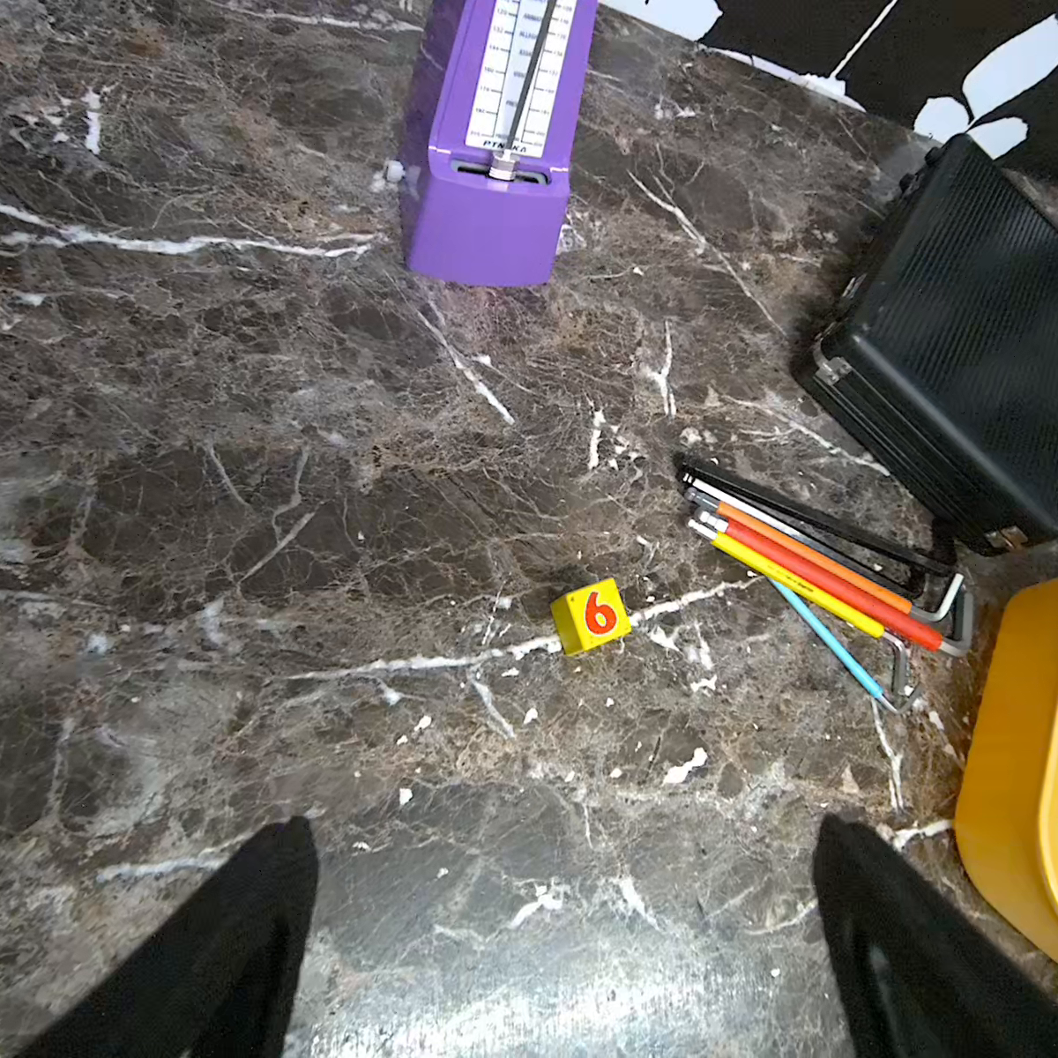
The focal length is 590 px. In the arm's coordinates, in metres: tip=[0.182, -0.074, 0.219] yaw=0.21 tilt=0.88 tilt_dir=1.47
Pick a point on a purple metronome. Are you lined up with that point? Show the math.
Purple metronome: at (502, 63)
Going straight down, the gripper lands at: (422, 786)
Error right in the picture ~ -0.003 m
Error up in the picture ~ 0.294 m
Picture right, in the arm's axes = (cos(yaw), sin(yaw)) = (cos(0.21), sin(0.21)) = (0.978, 0.208)
Picture up, in the arm's axes = (-sin(yaw), cos(yaw)) = (-0.208, 0.978)
Move = error right * picture right + error up * picture up = -0.003 * (0.978, 0.208) + 0.294 * (-0.208, 0.978) = (-0.064, 0.287) m
Goal = tip + move = (0.182, -0.074) + (-0.064, 0.287) = (0.118, 0.213) m
Distance to move = sqrt((-0.064)**2 + 0.287**2) = 0.294 m
Lined up (within 0.02 m)? 0.294 >= 0.02, so no
